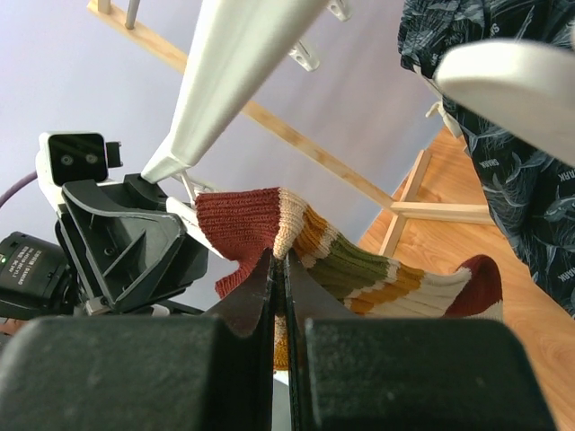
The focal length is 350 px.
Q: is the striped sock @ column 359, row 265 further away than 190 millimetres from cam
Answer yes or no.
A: No.
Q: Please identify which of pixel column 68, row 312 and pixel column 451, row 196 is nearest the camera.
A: Pixel column 68, row 312.
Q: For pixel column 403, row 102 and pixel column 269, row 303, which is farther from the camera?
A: Pixel column 403, row 102.
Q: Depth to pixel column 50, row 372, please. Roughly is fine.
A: 31 millimetres.
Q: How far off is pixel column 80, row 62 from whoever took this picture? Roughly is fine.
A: 543 millimetres.
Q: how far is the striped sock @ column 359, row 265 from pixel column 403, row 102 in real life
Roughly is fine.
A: 657 millimetres.
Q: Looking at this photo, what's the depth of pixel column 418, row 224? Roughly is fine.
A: 639 millimetres.
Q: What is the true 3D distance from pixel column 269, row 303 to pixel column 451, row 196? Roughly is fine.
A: 600 millimetres.
